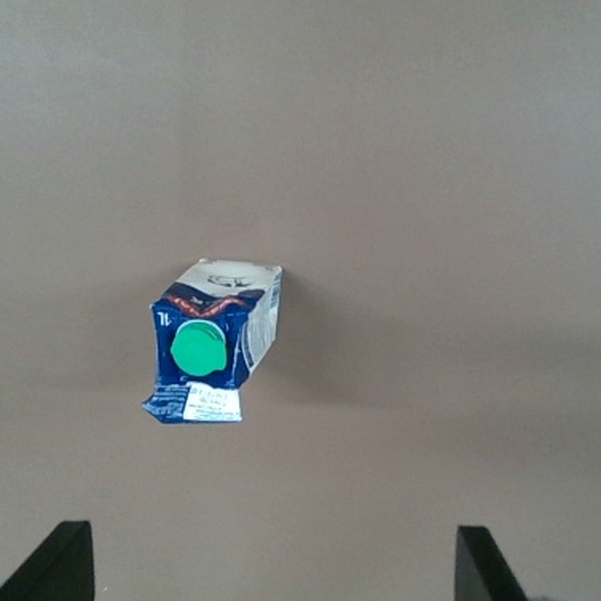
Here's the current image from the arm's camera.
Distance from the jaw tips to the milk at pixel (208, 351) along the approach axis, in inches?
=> 8.3in
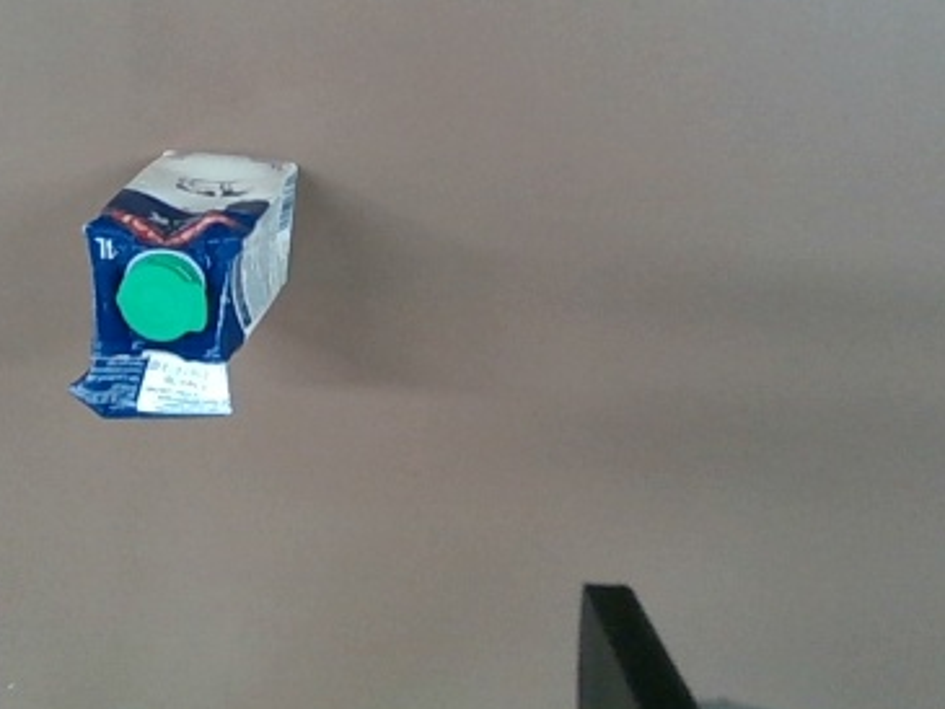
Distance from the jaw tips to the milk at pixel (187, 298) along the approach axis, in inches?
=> 8.2in
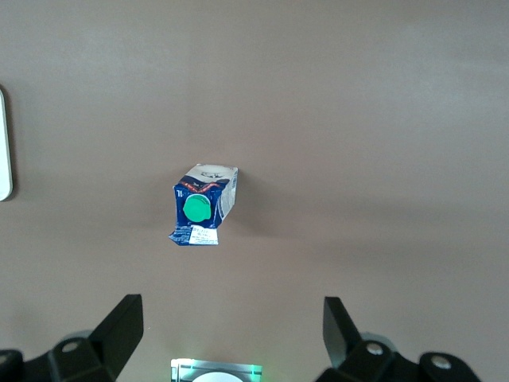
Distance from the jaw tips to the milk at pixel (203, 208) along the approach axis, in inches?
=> 8.3in
